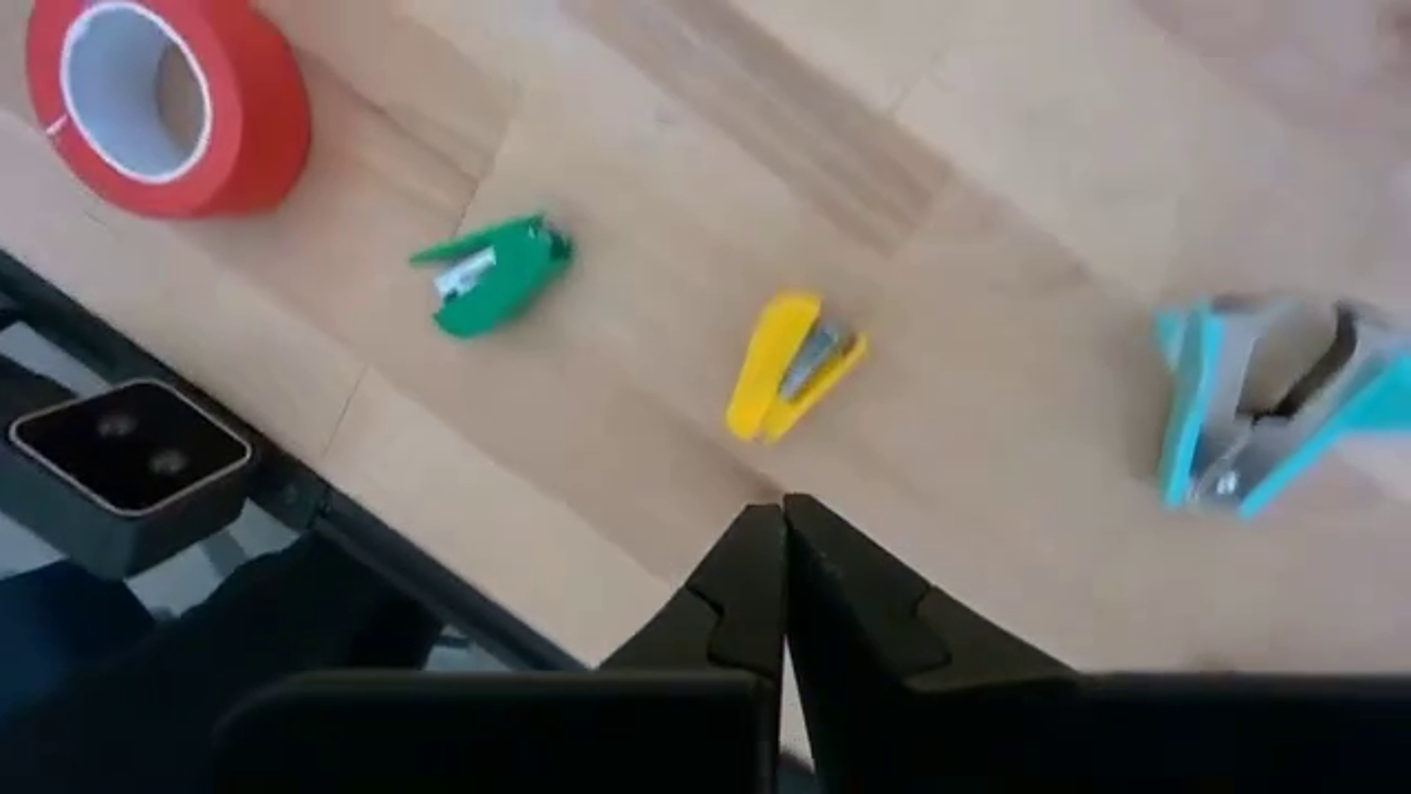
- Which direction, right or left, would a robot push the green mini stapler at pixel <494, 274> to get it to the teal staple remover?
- right
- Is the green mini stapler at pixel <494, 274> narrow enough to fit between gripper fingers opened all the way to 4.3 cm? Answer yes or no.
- yes
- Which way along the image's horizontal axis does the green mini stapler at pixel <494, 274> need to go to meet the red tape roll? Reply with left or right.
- left
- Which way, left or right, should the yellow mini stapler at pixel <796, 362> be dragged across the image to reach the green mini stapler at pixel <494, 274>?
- left
